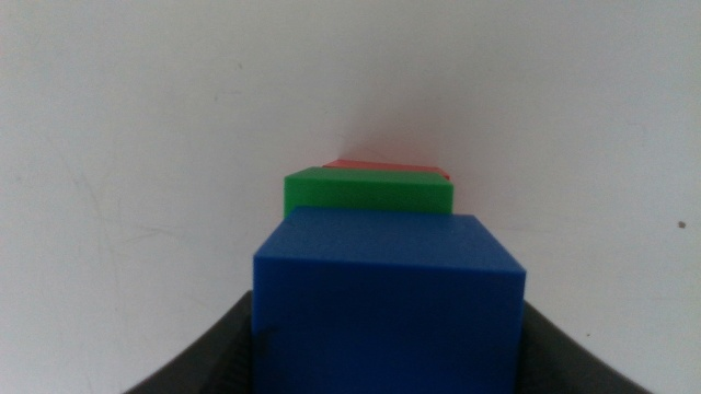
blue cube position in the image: x=390, y=296
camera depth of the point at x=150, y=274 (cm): 25.2
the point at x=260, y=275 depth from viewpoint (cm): 9.5
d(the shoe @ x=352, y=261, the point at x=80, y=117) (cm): No shoe visible
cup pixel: No cup in view
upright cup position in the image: Not found
